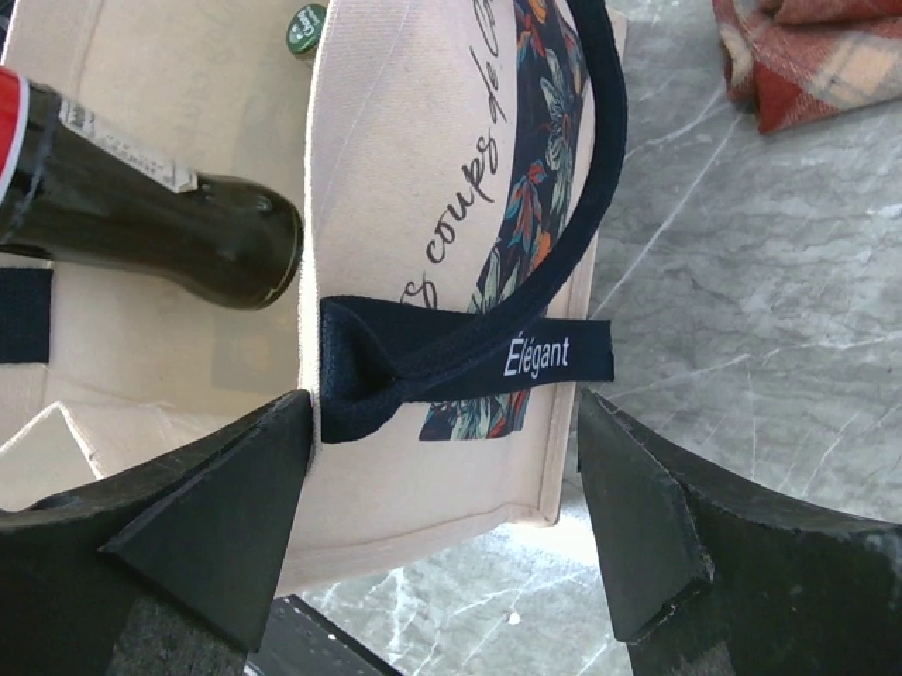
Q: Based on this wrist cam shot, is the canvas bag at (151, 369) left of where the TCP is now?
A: Yes
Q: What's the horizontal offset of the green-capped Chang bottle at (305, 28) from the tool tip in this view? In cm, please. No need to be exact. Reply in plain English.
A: Lining my fingers up with the green-capped Chang bottle at (305, 28) takes a sideways move of 7 cm left.
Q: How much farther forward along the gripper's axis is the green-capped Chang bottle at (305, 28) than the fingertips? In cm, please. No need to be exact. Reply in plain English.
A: The forward offset of the green-capped Chang bottle at (305, 28) from the gripper's fingertips along the tool axis is 21 cm.
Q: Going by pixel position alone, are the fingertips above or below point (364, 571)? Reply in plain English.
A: The fingertips appear above point (364, 571) in the photo.
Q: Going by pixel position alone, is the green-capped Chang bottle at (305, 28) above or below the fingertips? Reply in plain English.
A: In the image, the green-capped Chang bottle at (305, 28) is above the fingertips.
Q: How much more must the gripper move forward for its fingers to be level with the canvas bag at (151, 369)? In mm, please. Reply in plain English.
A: The forward offset of the canvas bag at (151, 369) from the gripper's fingertips along the tool axis is 69 mm.
